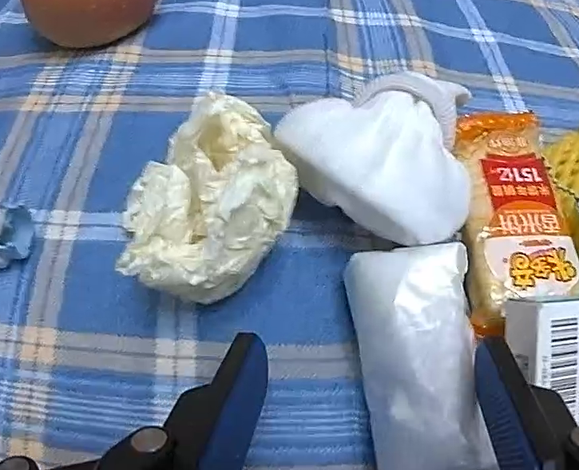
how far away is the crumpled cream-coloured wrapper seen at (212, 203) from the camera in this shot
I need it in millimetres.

approximately 125 mm

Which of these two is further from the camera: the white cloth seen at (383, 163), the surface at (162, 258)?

the white cloth seen at (383, 163)

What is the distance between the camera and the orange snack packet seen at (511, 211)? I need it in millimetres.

approximately 152 mm

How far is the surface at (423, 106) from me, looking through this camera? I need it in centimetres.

approximately 15.1 cm

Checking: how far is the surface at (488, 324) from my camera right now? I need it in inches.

approximately 5.5 in

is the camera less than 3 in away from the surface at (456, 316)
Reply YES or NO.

NO

